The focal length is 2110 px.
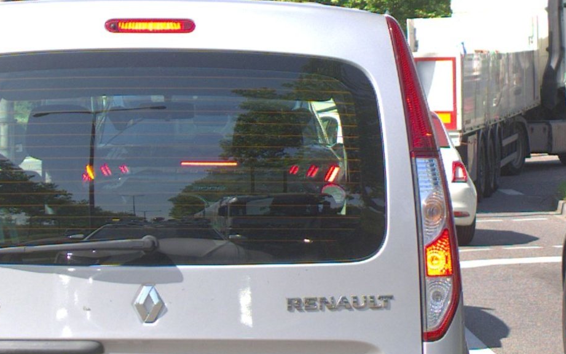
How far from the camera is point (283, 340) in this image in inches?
210

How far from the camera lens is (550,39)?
41.2 meters

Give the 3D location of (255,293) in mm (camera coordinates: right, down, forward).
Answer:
(-70, 293, 5331)

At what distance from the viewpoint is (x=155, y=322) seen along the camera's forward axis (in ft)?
17.0

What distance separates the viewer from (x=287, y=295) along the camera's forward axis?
5.34 metres

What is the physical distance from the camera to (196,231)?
5452 mm

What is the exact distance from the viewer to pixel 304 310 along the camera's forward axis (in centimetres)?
534

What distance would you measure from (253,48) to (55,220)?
1.82 meters

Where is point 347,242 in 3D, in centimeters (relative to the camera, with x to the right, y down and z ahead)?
(17, 17, 551)

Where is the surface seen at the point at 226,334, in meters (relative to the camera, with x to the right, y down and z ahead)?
(-0.14, 0.40, 5.34)

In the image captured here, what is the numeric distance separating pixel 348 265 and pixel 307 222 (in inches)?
24.3

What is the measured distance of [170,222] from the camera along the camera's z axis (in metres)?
6.01

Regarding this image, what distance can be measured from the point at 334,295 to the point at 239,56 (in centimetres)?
65

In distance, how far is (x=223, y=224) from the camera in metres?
5.40

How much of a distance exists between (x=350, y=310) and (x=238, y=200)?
0.40m

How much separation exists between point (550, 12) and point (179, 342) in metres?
36.6

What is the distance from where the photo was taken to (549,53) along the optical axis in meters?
41.5
